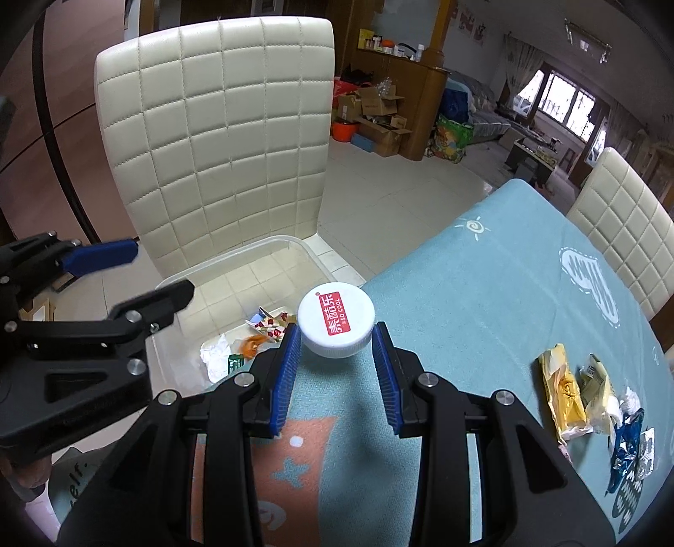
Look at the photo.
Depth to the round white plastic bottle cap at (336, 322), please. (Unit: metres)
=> 0.121m.
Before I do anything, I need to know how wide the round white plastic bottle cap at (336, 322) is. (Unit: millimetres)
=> Probably around 37mm.
